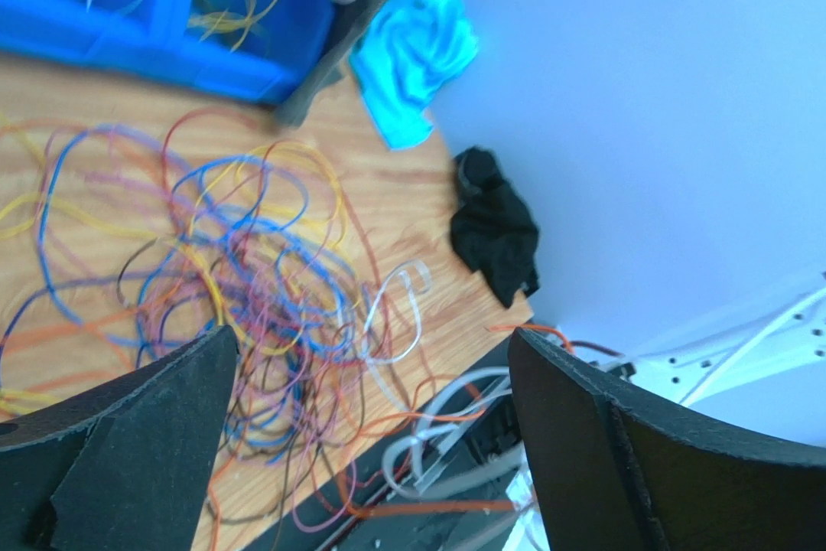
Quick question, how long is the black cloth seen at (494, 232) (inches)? 9 inches.
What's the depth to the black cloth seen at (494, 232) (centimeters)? 71 centimeters.
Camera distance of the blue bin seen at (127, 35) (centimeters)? 33 centimeters.
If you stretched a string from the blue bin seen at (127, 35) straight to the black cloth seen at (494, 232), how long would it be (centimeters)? 52 centimeters.
